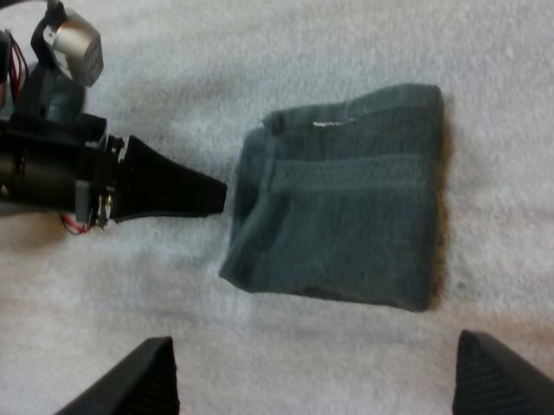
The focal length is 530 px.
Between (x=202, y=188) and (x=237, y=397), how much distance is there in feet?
0.53

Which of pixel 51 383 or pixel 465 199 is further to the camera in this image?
pixel 51 383

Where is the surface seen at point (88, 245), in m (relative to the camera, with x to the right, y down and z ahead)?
(-0.185, 0.029, 0.504)

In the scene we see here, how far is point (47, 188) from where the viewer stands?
32.0 centimetres

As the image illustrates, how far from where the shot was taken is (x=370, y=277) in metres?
0.35

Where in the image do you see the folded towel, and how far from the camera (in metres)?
(346, 216), 0.365 metres

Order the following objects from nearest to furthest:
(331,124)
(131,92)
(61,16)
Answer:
(61,16) < (331,124) < (131,92)

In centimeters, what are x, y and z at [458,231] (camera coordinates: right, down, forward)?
(11.6, 1.1, 35.0)

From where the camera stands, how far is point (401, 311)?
35.7cm

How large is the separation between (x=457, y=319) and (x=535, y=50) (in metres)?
0.18

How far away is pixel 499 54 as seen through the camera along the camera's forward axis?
353 millimetres

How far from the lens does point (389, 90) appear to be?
14.66 inches

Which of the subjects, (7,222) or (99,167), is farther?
(7,222)

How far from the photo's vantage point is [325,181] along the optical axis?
382mm

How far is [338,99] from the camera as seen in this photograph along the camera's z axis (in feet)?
1.32

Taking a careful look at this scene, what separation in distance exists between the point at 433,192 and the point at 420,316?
8.3 cm

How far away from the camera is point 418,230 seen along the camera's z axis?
13.24 inches

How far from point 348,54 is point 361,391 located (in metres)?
0.25
